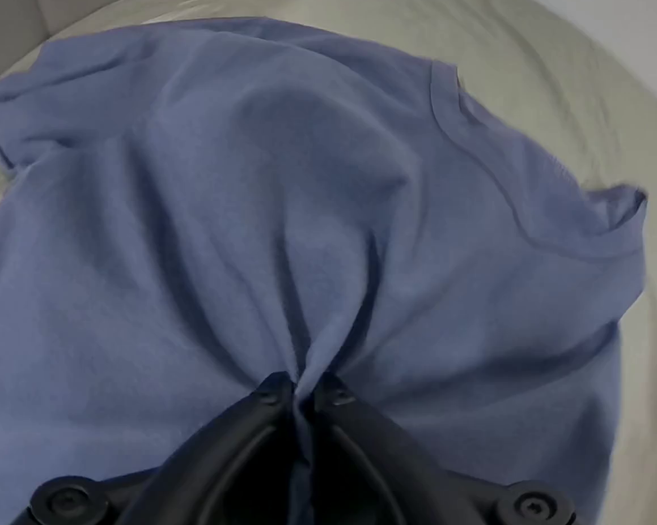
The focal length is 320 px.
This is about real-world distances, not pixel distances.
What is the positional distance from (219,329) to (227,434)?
0.147ft

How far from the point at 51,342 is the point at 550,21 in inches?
32.99

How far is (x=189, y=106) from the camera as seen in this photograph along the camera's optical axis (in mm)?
131

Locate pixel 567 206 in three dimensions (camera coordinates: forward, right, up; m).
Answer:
(0.157, 0.142, 0.030)

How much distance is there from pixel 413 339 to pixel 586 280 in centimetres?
11.1

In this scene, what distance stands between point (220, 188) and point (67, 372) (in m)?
0.093

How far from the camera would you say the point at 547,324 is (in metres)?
0.124

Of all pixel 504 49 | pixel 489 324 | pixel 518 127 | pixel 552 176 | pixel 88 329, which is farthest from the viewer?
pixel 504 49

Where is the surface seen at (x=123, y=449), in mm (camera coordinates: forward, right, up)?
(83, -68, -66)

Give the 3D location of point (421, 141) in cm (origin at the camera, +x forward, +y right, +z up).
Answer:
(16.1, 5.1, 6.4)

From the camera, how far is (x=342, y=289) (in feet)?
0.376

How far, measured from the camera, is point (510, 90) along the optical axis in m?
0.215

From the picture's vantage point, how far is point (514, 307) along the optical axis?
0.417 feet

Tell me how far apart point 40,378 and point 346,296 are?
12.2 cm

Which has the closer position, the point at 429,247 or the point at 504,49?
the point at 429,247

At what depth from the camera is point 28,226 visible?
100 mm

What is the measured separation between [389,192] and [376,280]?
1.49 inches

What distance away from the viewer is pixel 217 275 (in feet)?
0.375

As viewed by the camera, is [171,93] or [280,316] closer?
[280,316]

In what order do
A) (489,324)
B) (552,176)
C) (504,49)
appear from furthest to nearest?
(504,49)
(552,176)
(489,324)

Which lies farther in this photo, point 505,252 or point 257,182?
point 505,252

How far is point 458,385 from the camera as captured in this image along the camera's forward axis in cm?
11.5

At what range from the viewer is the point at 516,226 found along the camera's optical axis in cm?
15.1
